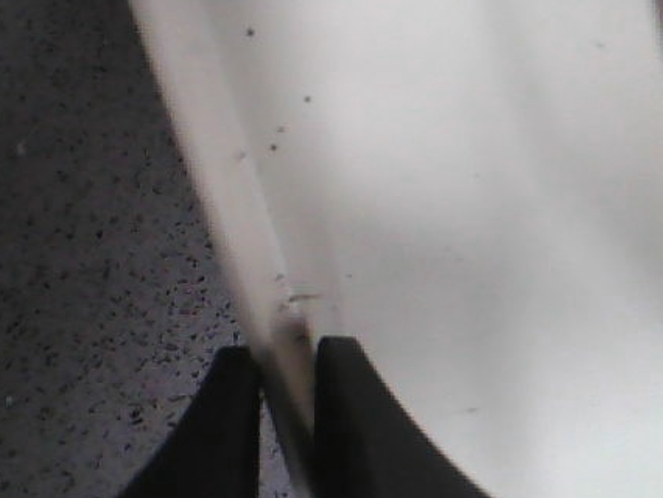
the surface at (277, 273) / the surface at (487, 251) distance (centimetres) ... 3.7
the surface at (646, 459) / the surface at (97, 91) distance (centimetres) ... 18.2
the surface at (646, 235) / the surface at (8, 396) distance (centimetres) ... 18.4
depth to the surface at (97, 91) (centimetres) ... 23.8
depth reading for the surface at (646, 459) (centimetres) ... 15.1
the surface at (136, 47) camera distance (centimetres) ... 24.1
distance camera to the surface at (487, 251) (centimetres) ... 13.7
which farther the surface at (8, 396) or the surface at (277, 273) ... surface at (8, 396)
